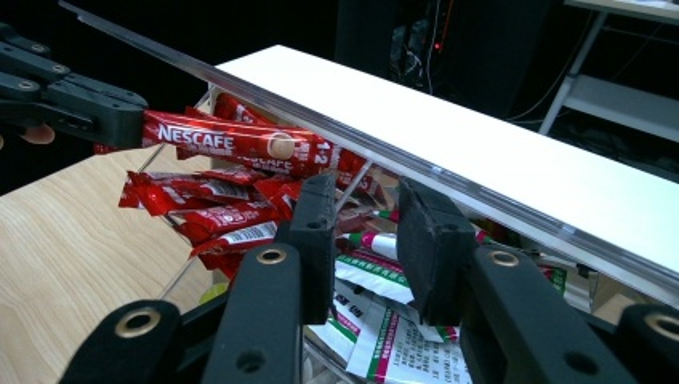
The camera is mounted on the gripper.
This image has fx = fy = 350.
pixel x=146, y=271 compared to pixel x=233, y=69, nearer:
Pixel x=233, y=69.
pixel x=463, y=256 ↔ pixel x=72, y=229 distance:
53.4 cm.
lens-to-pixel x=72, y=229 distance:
45.3 cm.
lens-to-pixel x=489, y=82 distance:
155.5 cm.
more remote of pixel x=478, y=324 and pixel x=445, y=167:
Pixel x=445, y=167.
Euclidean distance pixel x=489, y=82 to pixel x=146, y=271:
157.0 cm.
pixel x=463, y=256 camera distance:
7.6 cm.
